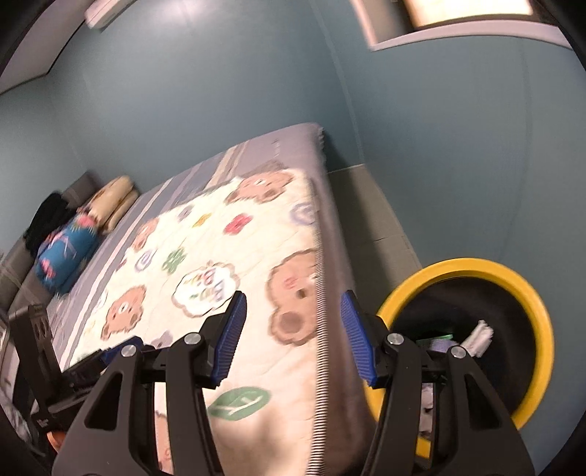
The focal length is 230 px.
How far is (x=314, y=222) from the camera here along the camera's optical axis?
1.668 ft

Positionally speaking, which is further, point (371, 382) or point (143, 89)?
point (143, 89)

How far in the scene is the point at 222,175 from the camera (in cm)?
114.1

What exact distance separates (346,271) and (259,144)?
114.8 centimetres

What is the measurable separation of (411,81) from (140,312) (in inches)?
37.99

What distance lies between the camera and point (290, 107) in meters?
1.439

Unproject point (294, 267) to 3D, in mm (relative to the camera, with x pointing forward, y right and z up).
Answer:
(409, 0, -55)

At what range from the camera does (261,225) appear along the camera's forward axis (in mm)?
540

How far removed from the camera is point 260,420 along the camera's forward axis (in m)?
0.213

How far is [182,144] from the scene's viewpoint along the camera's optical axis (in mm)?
1601

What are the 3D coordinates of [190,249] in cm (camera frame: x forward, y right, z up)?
(59.2, -29.4, -3.6)

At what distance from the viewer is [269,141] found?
4.318 ft

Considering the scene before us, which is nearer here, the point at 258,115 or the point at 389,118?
the point at 389,118

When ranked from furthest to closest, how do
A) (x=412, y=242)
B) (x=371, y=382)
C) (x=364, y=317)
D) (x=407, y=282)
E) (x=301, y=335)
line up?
1. (x=412, y=242)
2. (x=301, y=335)
3. (x=407, y=282)
4. (x=364, y=317)
5. (x=371, y=382)

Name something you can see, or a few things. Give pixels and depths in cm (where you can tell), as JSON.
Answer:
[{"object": "quilt", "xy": [205, 264], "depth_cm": 52.4}, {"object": "yellow-rimmed bin", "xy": [541, 322]}]

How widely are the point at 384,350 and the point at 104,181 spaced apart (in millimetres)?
2760

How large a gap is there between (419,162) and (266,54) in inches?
51.33

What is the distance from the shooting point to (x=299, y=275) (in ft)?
1.284
